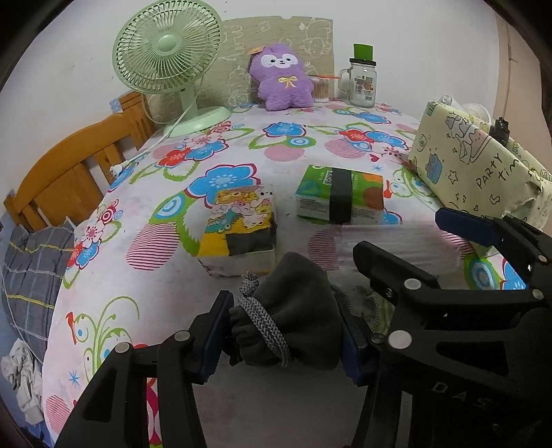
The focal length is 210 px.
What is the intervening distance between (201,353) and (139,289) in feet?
0.36

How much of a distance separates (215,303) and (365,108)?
0.58 metres

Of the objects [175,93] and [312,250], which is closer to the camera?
[312,250]

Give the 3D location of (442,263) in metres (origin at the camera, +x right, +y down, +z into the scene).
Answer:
(0.134, 0.018, 0.134)

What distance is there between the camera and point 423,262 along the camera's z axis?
137mm

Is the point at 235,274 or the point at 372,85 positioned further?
the point at 372,85

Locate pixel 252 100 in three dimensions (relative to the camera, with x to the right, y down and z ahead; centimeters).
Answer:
(-7.6, -40.7, 51.7)

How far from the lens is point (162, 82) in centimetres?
26.5

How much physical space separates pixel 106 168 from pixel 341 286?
2.452ft

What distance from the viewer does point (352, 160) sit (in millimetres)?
243

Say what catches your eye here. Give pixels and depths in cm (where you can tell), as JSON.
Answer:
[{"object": "cotton swab tub", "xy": [320, 90], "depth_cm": 45.8}, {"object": "green tissue pack", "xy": [340, 200], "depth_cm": 15.6}, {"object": "green desk fan", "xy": [169, 55]}, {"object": "purple plush toy", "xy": [281, 80], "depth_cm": 38.7}, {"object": "yellow tissue pack", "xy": [238, 227], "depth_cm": 14.3}, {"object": "glass jar", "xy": [362, 80]}]

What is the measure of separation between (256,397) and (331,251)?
0.367ft

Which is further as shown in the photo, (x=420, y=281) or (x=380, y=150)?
(x=380, y=150)

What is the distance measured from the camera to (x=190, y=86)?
353 mm

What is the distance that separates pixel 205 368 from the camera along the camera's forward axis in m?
0.07

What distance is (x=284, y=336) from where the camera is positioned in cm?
8.6

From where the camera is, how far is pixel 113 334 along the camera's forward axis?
114 millimetres

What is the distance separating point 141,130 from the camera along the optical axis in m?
0.45
